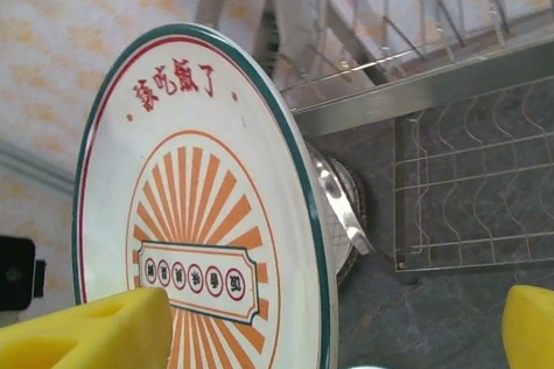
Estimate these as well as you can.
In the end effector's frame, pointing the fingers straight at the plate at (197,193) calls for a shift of 55 mm to the left and 27 mm down.
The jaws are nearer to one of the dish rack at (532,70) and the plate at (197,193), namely the plate.
